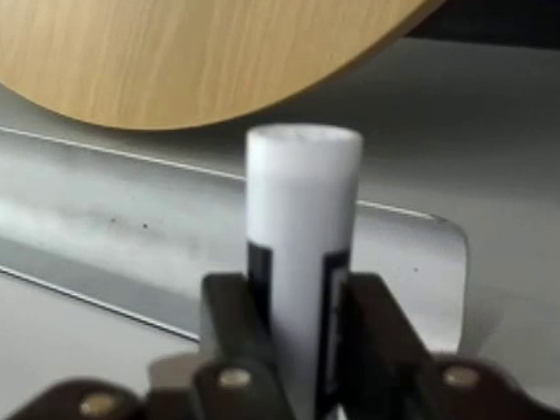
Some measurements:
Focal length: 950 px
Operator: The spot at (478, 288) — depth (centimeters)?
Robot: Close to 42.4 centimeters.
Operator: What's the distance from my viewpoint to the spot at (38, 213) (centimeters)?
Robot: 41.9 centimeters or so.
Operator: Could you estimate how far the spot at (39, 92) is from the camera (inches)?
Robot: Approximately 28.1 inches.
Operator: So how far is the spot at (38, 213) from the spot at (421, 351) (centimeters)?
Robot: ~30.6 centimeters
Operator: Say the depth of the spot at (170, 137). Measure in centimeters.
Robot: Somewhere near 67.7 centimeters.
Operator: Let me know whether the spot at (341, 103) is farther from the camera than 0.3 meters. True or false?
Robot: true
